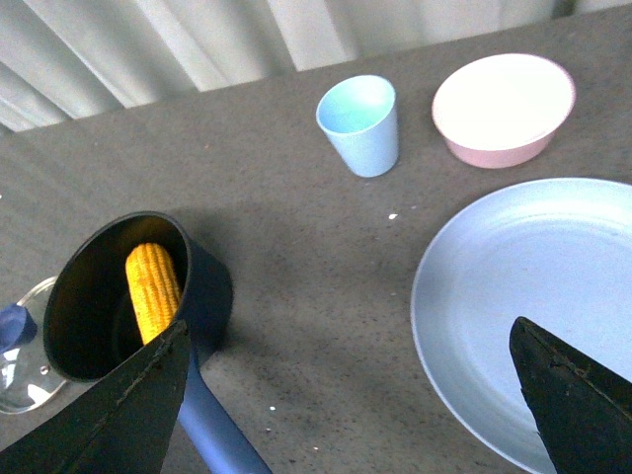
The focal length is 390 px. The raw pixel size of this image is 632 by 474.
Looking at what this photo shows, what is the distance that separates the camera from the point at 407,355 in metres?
0.326

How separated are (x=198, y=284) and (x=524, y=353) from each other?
0.997ft

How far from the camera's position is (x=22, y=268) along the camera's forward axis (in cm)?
56.5

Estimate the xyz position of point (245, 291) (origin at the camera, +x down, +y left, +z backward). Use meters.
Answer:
(0.052, 0.074, -0.412)

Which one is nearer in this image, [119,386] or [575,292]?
[119,386]

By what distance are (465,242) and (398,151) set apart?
14.1 centimetres

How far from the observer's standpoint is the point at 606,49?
1.298 ft

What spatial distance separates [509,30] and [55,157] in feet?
2.374

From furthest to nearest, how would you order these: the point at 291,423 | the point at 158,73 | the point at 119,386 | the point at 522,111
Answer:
the point at 158,73, the point at 522,111, the point at 291,423, the point at 119,386

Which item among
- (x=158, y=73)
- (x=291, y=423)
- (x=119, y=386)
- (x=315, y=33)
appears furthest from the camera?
(x=158, y=73)

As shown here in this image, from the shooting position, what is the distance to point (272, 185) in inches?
18.55

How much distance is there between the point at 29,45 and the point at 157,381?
0.722 meters

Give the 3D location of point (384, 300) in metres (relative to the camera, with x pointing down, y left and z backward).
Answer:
(0.053, -0.062, -0.355)

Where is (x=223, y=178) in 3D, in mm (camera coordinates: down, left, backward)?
(-82, 119, -507)

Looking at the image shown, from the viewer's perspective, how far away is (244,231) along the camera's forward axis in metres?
0.451

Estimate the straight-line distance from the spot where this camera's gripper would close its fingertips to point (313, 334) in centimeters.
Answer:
27.1

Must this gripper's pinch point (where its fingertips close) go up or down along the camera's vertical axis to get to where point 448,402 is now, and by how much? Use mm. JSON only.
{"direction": "down", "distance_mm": 89}

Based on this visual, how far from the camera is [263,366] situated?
366 mm

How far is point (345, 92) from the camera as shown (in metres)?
0.393

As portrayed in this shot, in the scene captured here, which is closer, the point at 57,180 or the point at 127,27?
the point at 127,27

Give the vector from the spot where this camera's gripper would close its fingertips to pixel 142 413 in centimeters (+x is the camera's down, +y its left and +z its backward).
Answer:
(1.1, 4.2, 2.3)

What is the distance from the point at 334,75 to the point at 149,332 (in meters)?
0.391

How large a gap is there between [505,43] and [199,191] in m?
0.407

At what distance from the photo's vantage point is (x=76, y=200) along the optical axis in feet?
1.969

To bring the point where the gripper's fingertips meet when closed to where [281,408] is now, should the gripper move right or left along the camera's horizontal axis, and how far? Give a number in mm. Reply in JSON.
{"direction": "left", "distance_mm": 38}

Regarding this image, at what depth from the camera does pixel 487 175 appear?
0.376m

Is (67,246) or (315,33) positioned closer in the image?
(315,33)
